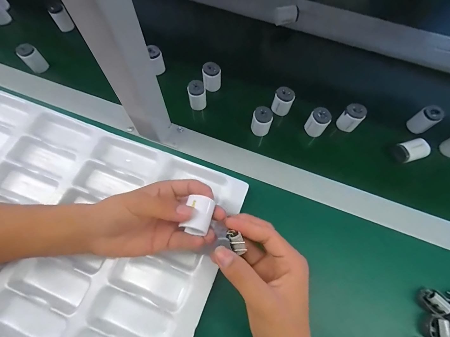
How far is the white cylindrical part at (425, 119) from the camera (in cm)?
39.5
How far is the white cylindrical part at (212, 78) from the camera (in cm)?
41.9
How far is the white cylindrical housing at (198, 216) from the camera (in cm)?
26.1
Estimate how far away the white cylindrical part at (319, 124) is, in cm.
39.0
